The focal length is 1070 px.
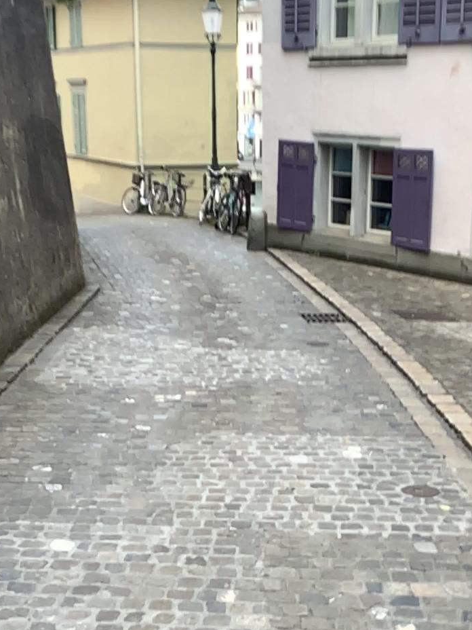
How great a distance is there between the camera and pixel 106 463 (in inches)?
193

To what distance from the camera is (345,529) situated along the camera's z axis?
4.28 metres

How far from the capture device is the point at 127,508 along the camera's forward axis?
172 inches

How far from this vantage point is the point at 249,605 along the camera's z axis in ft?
11.6
